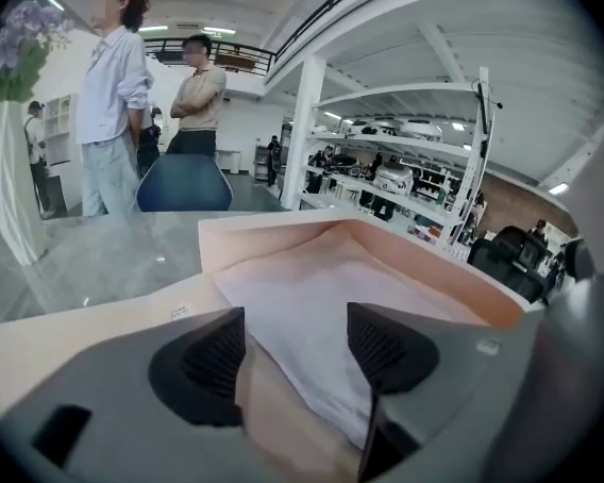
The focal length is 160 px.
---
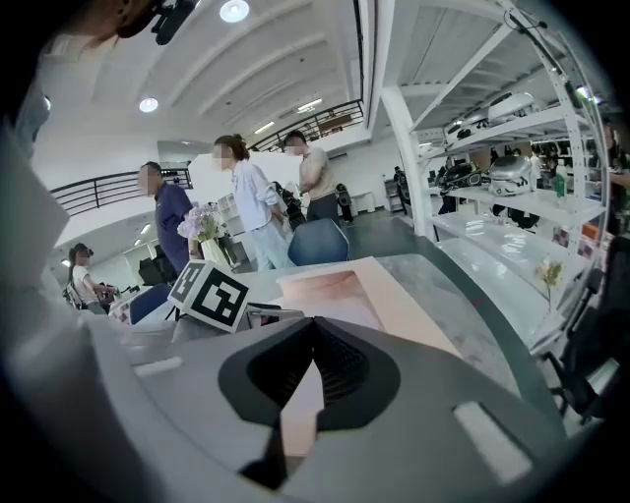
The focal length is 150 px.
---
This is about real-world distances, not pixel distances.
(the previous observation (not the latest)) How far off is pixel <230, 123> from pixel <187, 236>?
17.3 feet
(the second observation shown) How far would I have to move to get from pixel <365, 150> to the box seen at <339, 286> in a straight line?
18.3 feet
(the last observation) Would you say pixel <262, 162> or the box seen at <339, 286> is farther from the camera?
pixel <262, 162>
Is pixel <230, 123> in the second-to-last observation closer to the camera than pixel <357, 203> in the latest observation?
yes
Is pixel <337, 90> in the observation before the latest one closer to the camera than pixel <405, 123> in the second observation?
no
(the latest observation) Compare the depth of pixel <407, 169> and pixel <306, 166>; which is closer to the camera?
pixel <306, 166>
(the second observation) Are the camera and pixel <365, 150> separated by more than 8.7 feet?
yes
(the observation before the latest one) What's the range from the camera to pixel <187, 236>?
0.6 feet
